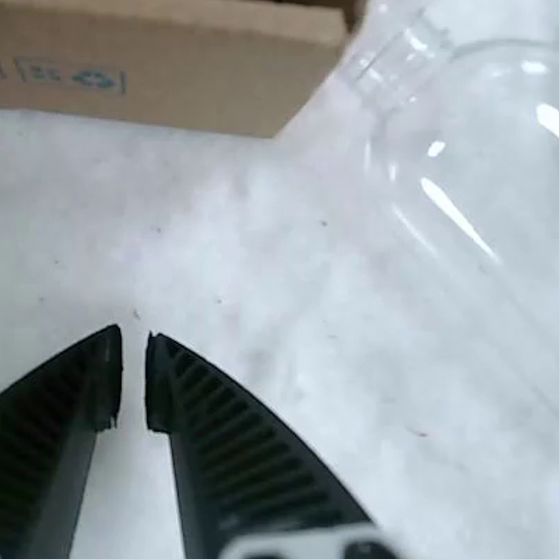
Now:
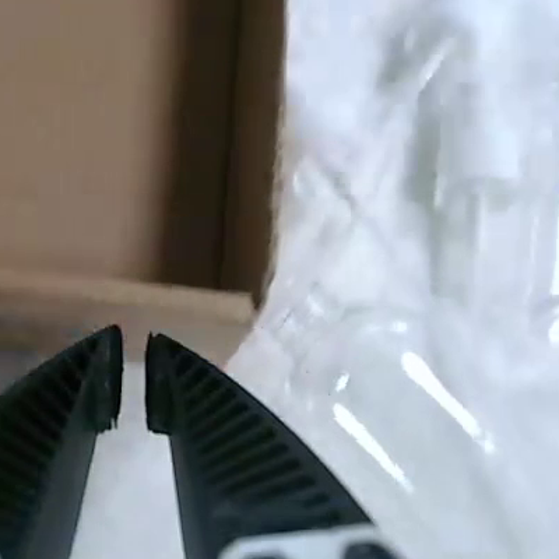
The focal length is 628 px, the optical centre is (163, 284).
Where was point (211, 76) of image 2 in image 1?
out of view
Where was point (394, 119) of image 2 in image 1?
out of view
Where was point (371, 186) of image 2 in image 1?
out of view
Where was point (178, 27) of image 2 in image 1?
out of view
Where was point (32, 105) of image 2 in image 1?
out of view
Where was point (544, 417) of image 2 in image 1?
out of view
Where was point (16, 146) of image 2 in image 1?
out of view
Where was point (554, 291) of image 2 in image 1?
out of view
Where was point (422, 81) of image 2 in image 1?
out of view
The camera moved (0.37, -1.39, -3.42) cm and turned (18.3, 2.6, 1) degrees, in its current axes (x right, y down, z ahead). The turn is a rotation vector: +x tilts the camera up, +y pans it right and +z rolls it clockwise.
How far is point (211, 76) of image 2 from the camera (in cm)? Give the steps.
In image 1: out of view, so can't triangulate
Depth ~ 21.4 cm
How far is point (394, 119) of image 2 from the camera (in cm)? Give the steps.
In image 1: out of view, so can't triangulate
Depth ~ 21.7 cm
